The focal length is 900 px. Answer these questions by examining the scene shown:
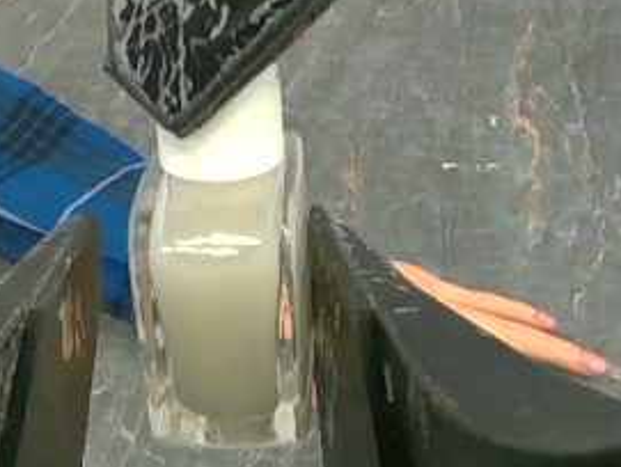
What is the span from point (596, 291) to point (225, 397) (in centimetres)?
39.4

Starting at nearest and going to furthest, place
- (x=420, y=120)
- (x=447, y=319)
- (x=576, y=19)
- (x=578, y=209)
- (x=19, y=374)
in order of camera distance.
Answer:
1. (x=19, y=374)
2. (x=447, y=319)
3. (x=578, y=209)
4. (x=420, y=120)
5. (x=576, y=19)

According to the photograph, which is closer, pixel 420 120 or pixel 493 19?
pixel 420 120

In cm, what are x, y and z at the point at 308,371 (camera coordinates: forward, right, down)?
(12.2, -0.1, 1.8)

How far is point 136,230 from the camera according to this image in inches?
4.28

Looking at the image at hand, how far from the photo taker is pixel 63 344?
0.104m

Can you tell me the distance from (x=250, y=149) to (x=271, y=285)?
1.6 centimetres

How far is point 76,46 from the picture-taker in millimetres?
629

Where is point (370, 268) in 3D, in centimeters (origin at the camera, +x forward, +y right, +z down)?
(12.4, 0.8, 0.4)

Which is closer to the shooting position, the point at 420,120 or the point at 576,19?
the point at 420,120

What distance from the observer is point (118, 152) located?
0.496m

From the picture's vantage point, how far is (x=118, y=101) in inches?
23.18

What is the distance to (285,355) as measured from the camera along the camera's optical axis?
115 mm

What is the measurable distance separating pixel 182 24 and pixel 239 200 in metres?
0.023

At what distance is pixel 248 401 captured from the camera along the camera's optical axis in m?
0.118

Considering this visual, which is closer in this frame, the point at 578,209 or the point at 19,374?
the point at 19,374

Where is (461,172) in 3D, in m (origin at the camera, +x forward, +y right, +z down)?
(0.535, 0.087, -0.037)

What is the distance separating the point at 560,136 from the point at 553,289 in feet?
0.366

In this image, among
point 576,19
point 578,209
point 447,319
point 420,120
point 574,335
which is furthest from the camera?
point 576,19

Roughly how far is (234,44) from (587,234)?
0.435 meters

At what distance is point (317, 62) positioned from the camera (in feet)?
1.979

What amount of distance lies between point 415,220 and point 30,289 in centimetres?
41.6

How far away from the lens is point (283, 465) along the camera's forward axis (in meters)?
0.428
